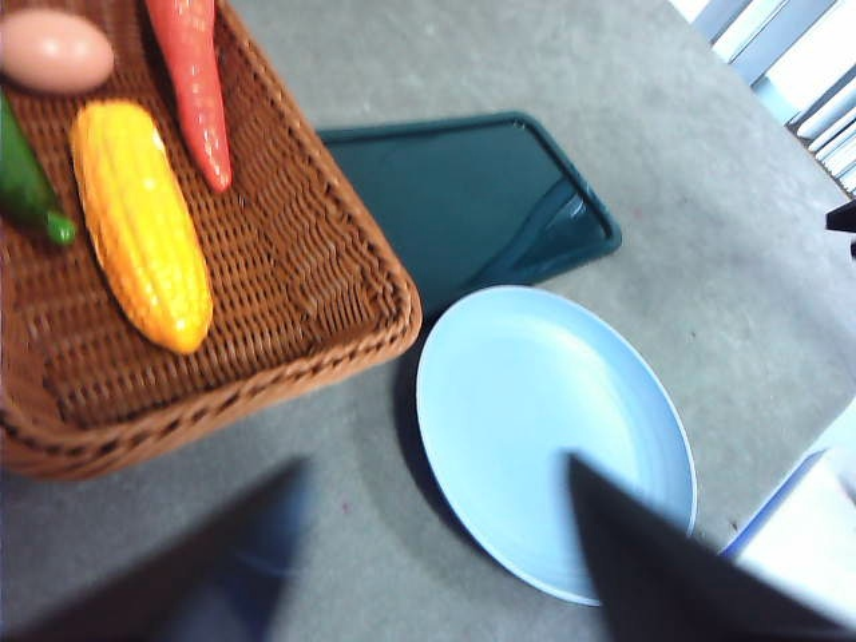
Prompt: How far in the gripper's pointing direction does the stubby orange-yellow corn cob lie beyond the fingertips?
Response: 7 inches more.

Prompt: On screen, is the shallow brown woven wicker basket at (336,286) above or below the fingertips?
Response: The shallow brown woven wicker basket at (336,286) appears above the fingertips in the 2D image.

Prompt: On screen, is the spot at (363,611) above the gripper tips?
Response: No.

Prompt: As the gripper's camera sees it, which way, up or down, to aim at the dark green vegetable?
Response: Shift up.

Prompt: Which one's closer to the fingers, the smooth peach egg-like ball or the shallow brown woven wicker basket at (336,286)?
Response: That's the shallow brown woven wicker basket.

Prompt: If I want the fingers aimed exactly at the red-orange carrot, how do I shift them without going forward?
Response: Needs 6 inches to the left and 3 inches up to point at the red-orange carrot.

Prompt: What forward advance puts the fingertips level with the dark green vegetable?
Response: Around 7 inches forward.

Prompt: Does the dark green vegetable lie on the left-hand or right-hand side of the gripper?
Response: I'm going with left.

